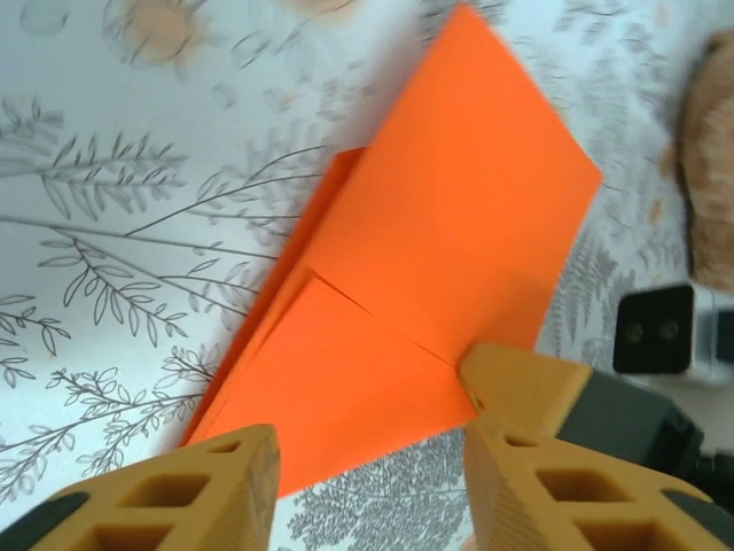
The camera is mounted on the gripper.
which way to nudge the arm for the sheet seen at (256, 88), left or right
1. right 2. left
2.

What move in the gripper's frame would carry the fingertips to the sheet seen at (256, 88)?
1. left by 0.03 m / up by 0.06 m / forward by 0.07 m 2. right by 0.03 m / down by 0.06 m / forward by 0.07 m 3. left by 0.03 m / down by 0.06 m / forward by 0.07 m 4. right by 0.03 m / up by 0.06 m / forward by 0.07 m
1.

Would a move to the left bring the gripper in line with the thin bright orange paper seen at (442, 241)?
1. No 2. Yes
1.

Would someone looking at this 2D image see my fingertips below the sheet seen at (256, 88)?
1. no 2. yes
2.

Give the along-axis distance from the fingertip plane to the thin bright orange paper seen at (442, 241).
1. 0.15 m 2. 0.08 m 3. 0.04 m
2.

